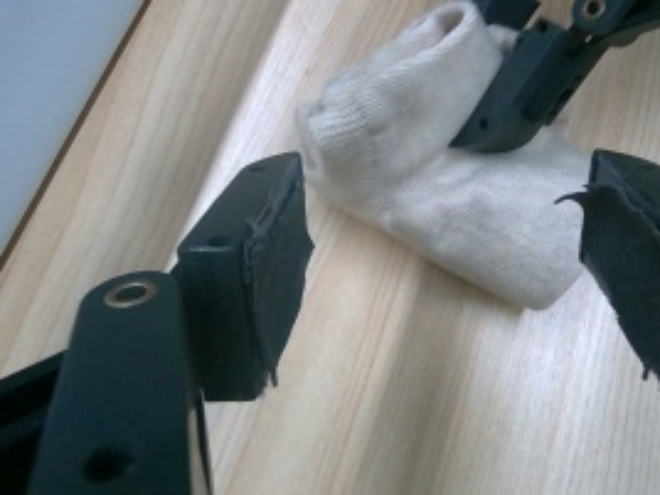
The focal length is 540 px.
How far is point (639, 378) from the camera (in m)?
0.152
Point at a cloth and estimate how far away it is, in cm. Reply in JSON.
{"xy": [461, 203], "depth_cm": 13.8}
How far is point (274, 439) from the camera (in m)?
0.142
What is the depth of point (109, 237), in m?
0.157
